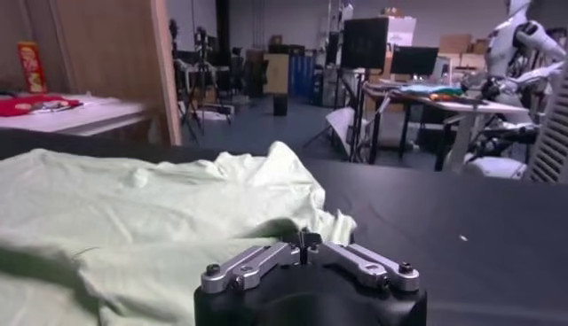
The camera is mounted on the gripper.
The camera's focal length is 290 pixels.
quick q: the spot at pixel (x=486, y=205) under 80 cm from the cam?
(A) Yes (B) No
A

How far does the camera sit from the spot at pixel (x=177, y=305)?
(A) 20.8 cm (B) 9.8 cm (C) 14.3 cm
A

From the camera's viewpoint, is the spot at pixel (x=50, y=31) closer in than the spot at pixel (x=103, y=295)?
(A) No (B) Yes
A

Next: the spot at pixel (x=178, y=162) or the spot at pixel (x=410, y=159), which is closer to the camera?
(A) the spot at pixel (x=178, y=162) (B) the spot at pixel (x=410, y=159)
A

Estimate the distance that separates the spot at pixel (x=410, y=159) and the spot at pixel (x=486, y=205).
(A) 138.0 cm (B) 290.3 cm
B

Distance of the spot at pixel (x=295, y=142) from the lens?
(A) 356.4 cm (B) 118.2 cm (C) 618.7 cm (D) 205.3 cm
A

